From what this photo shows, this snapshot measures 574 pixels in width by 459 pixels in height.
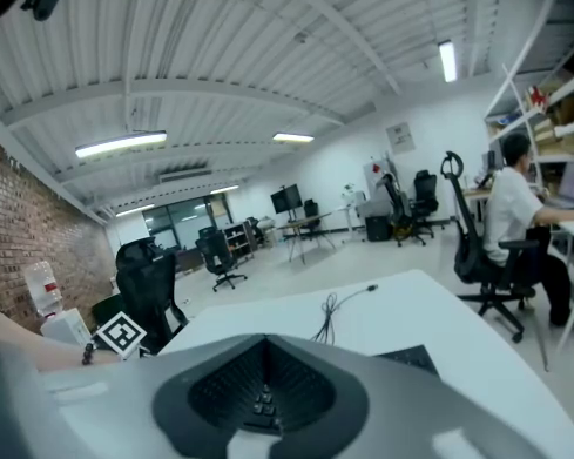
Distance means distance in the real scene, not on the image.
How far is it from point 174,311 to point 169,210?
409.6cm

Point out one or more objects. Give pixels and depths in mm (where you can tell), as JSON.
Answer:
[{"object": "cable", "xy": [330, 314]}, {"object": "keyboard", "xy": [412, 359], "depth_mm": 205}]

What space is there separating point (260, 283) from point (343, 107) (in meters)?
4.042

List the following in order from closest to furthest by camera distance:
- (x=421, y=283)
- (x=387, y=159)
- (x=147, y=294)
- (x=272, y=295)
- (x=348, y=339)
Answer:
(x=348, y=339), (x=421, y=283), (x=147, y=294), (x=272, y=295), (x=387, y=159)

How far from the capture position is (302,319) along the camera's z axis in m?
0.432

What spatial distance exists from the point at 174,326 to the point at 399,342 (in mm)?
1239

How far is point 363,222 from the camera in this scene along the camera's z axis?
4268 mm

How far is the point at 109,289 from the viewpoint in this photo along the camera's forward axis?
8.715 feet

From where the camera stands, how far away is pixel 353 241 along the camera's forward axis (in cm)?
359.8

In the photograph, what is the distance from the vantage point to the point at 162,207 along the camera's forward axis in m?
4.166

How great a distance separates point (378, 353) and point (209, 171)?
4848 millimetres

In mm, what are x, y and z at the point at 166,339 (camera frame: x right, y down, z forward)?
(-721, 656, 795)

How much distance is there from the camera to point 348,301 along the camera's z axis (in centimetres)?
45.3

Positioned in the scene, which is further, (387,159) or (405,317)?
(387,159)

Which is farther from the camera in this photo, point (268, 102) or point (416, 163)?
point (416, 163)

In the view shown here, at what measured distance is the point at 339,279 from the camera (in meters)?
2.163

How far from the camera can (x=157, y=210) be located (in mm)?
4093

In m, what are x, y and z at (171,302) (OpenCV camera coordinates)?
(-0.778, 0.485, 0.988)
